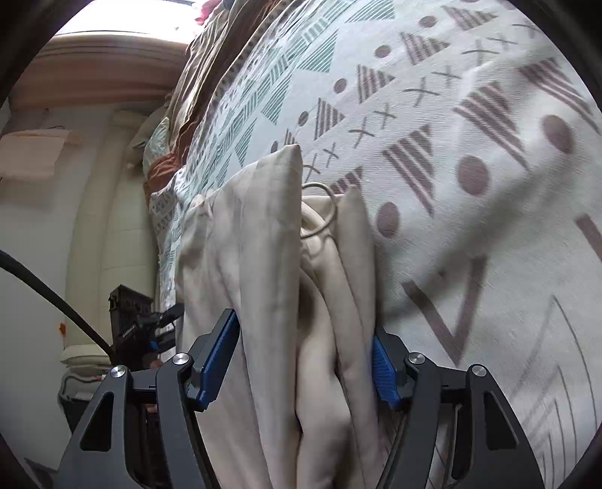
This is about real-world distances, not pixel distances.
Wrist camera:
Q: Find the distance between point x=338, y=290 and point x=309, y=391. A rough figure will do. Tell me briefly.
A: About 2 inches, straight-line.
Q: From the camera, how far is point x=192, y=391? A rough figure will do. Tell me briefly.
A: It's 3 inches away.
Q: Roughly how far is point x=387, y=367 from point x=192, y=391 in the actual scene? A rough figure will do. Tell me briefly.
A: That's roughly 3 inches.
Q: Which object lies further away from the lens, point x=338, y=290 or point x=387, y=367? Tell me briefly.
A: Probably point x=338, y=290.
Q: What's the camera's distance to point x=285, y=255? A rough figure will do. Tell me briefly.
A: Approximately 4 inches.
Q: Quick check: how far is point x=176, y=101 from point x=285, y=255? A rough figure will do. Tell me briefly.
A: Roughly 57 inches in a straight line.
